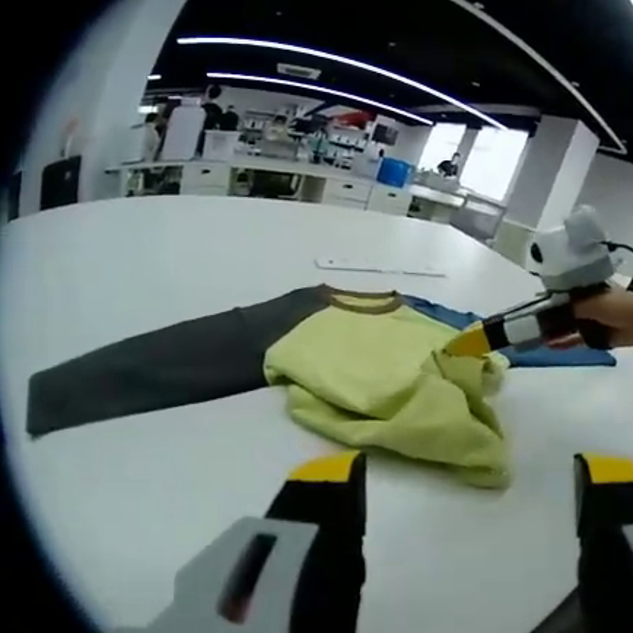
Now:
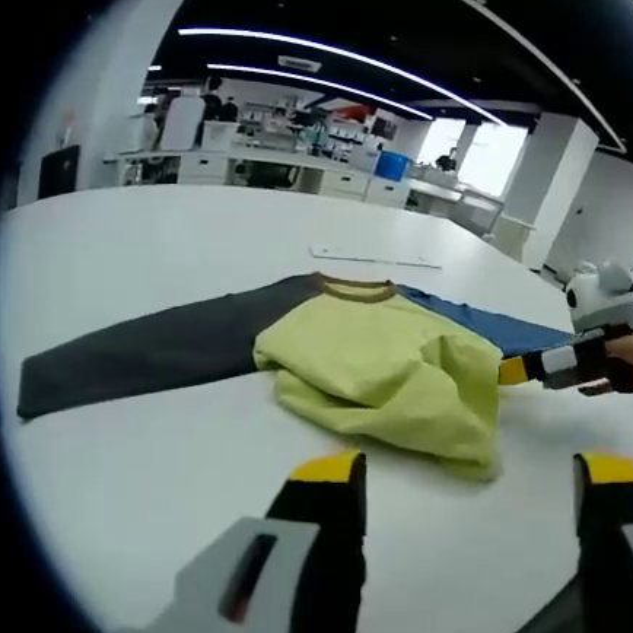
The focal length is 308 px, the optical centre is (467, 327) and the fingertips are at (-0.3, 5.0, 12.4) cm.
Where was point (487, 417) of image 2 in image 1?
[497, 426]
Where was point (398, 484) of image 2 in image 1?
[409, 493]
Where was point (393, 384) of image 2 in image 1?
[403, 396]
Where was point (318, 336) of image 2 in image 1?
[327, 349]
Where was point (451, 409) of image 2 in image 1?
[460, 418]
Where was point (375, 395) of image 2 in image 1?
[386, 408]
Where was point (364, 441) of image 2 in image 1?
[375, 451]
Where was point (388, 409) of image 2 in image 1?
[398, 420]
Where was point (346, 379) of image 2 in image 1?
[357, 393]
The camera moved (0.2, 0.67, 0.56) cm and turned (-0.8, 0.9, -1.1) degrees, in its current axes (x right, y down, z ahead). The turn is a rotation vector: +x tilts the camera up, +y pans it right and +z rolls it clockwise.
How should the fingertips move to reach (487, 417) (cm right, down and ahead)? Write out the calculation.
In image 1: (497, 426)
Lens distortion: small
With the camera's turn undone = (497, 426) rotated by (0.8, -0.9, 1.1) degrees = (490, 422)
Shift in y = 422 - 417 = 5 px, too small to triangulate
Estimated depth: about 26.6 cm
Right of the camera: about 1.8 cm
Down from the camera: about 8.1 cm
Offset = (right, down, depth) - fingertips = (1.8, 8.1, 26.6) - (-0.3, 5.0, 12.4) = (2.1, 3.1, 14.2) cm
Between the fingers? no
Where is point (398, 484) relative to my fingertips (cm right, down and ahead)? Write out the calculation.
In image 1: (409, 493)
Lens distortion: too large to triangulate
Estimated depth: about 20.5 cm
Right of the camera: about -5.1 cm
Down from the camera: about 11.8 cm
Offset = (right, down, depth) - fingertips = (-5.1, 11.8, 20.5) - (-0.3, 5.0, 12.4) = (-4.8, 6.8, 8.1) cm
Between the fingers? no
